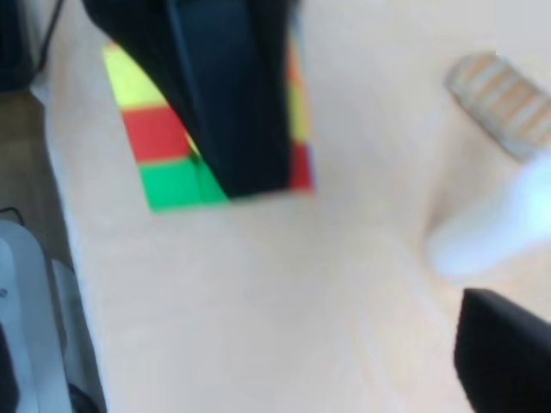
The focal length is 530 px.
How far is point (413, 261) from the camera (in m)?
0.450
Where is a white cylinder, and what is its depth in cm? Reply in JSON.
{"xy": [510, 221], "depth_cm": 32.5}
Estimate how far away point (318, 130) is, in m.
0.457
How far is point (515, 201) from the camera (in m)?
0.311
